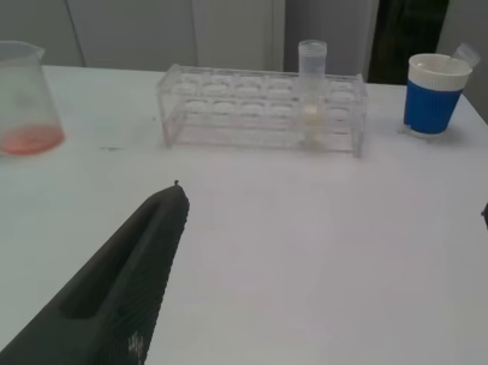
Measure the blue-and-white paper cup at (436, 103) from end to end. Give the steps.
Real span ≈ 10.2 cm
Opposite edges: (434, 133), (441, 54)
Span in pixels = √((441 − 434)² + (133 − 54)²) = 79 px
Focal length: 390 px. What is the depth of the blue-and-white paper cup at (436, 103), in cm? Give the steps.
Depth = focal length × real span ÷ span in pixels = 390 × 10.2 ÷ 79 = 50.4 cm
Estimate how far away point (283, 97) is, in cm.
47.6
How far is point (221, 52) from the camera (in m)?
1.239
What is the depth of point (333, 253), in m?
0.348
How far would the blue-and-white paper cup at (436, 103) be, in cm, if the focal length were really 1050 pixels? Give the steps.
Depth = focal length × real span ÷ span in pixels = 1050 × 10.2 ÷ 79 = 135.6 cm
